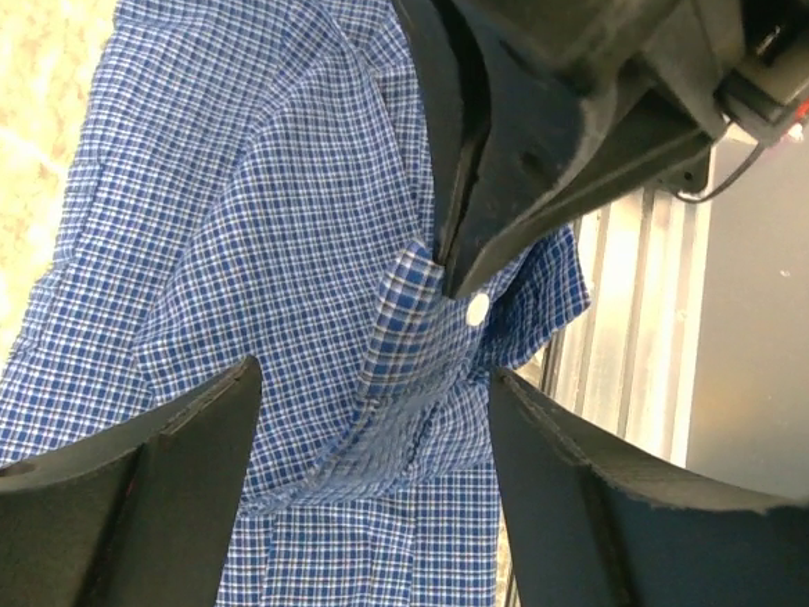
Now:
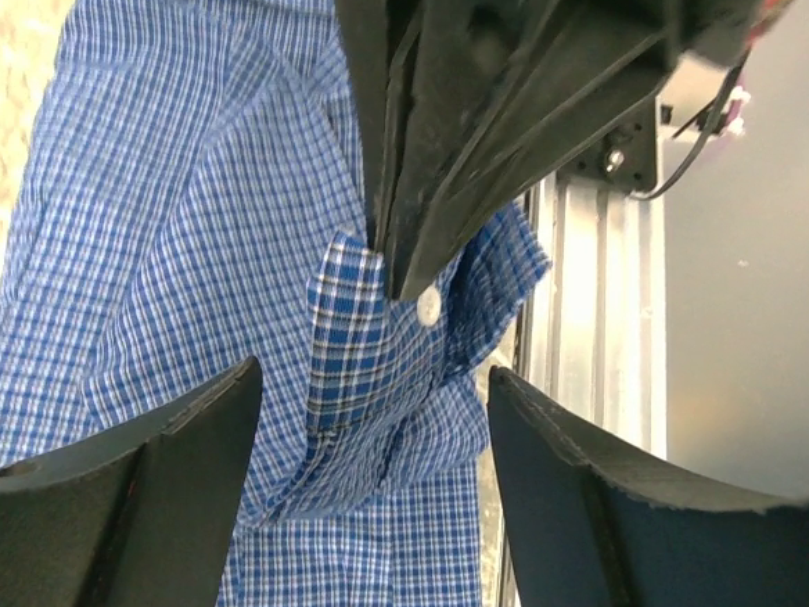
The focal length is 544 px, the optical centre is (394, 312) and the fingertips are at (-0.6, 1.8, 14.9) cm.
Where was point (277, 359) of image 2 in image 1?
[319, 336]
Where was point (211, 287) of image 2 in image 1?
[261, 262]
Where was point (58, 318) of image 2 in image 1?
[113, 279]
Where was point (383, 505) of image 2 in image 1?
[407, 491]
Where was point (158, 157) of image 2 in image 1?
[211, 124]
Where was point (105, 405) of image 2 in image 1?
[158, 370]
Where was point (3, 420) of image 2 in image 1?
[59, 375]
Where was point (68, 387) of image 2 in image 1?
[119, 347]
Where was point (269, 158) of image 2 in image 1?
[322, 133]
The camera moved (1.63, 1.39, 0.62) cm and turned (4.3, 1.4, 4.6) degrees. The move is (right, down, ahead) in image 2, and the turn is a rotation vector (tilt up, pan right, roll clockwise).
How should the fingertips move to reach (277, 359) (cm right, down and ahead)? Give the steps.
Match in image 1: (319, 336)
Lens distortion: small
Without the rotation = (319, 336) rotated by (-4.3, -1.4, -4.6) degrees = (309, 384)
Shift in x = 309 - 277 = 32 px
Pixels from centre = 309 - 394 = -85 px
Depth = (focal length * move right - pixels from centre * move ahead) / shift = (544 * 1.63 - (-85) * 0.62) / 32 = (886.72 - (-52.7)) / 32 = 939.42 / 32 = 29.4 cm
Right of the camera = (x - centre x) * depth / focal length = (277 - 394) * 29.4 / 544 = -6.3 cm
Down from the camera = (y - centre y) * depth / focal length = (359 - 312) * 29.4 / 544 = 2.5 cm
Offset = (right, down, depth) - fingertips = (-6.3, 2.5, 29.4) - (-0.6, 1.8, 14.9) = (-5.7, 0.7, 14.5) cm
Is that point where the fingertips would close? no
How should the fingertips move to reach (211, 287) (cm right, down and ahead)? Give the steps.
Match in image 1: (261, 262)
Lens distortion: small
Without the rotation = (261, 262) rotated by (-4.3, -1.4, -4.6) degrees = (245, 314)
Shift in x = 245 - 211 = 34 px
Pixels from centre = 245 - 394 = -149 px
Depth = (focal length * move right - pixels from centre * move ahead) / shift = (544 * 1.63 - (-149) * 0.62) / 34 = (886.72 - (-92.38)) / 34 = 979.1 / 34 = 28.8 cm
Right of the camera = (x - centre x) * depth / focal length = (211 - 394) * 28.8 / 544 = -9.7 cm
Down from the camera = (y - centre y) * depth / focal length = (287 - 312) * 28.8 / 544 = -1.3 cm
Offset = (right, down, depth) - fingertips = (-9.7, -1.3, 28.8) - (-0.6, 1.8, 14.9) = (-9.1, -3.1, 13.9) cm
Is that point where the fingertips would close? no
